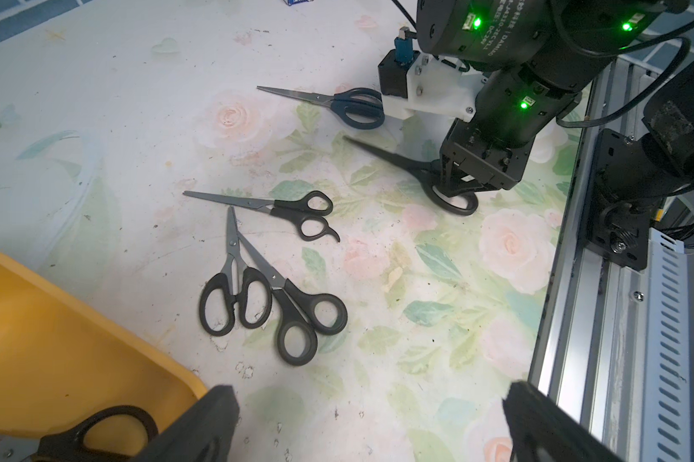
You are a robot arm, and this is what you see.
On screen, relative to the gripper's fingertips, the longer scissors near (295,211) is higher.
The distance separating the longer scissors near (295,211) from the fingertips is 218 millimetres.
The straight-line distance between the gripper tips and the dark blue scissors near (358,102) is 330 millimetres.
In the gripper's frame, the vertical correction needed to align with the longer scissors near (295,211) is 32 millimetres down.
